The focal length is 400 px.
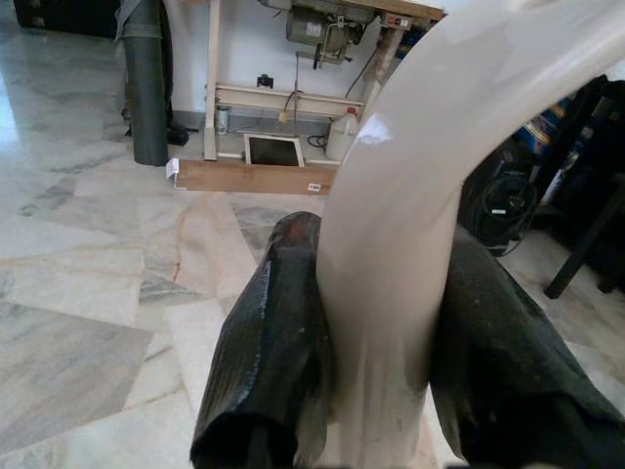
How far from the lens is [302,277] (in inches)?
2.39

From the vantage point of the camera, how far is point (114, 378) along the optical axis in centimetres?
81.5

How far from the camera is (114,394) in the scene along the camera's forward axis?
2.586ft

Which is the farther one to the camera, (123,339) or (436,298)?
(123,339)

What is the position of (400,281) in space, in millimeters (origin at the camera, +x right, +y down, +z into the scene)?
(14, 9, 63)

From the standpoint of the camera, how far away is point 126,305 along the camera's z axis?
96.8 centimetres

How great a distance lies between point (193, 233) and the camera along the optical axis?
1255mm

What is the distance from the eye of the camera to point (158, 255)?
1.136 metres

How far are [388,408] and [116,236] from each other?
1.250m

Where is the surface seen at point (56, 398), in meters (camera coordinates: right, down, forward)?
(-0.499, 0.331, 0.764)

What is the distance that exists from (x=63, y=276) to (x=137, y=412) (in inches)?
17.76

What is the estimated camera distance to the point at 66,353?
0.841 m

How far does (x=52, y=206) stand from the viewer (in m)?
1.229

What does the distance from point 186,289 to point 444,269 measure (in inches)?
41.61

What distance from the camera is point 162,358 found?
0.870 meters

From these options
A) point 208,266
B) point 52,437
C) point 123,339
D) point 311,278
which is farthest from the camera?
point 208,266

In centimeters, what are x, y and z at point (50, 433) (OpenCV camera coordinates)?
(-47.5, 37.2, 71.1)

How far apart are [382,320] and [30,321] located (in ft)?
3.487

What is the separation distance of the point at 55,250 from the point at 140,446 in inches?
24.79

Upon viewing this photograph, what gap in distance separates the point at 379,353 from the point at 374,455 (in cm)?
2.7

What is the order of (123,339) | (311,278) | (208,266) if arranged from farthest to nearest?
1. (208,266)
2. (123,339)
3. (311,278)

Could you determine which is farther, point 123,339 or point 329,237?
point 123,339

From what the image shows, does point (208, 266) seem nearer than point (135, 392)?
No
